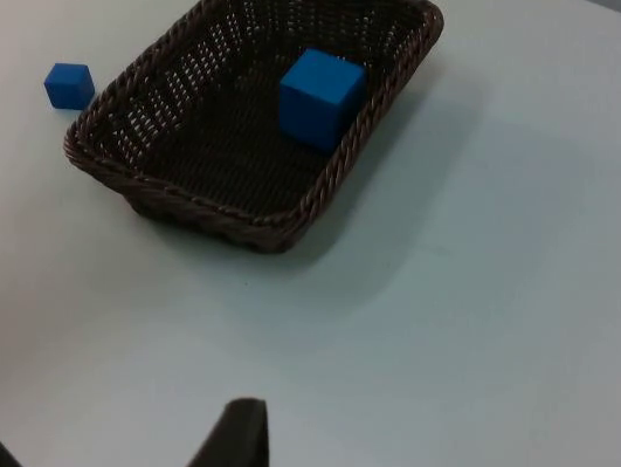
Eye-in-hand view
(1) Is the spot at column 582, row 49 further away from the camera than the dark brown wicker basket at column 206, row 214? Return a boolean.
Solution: true
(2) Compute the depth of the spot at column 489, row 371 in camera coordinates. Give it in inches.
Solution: 17.2 inches
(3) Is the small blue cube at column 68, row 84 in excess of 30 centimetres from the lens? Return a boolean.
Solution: true
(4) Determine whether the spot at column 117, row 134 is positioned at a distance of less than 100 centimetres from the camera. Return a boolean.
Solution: true
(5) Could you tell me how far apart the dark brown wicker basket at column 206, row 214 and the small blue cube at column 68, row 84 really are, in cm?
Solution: 23.0 centimetres
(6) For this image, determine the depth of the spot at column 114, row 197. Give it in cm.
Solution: 54.3 centimetres
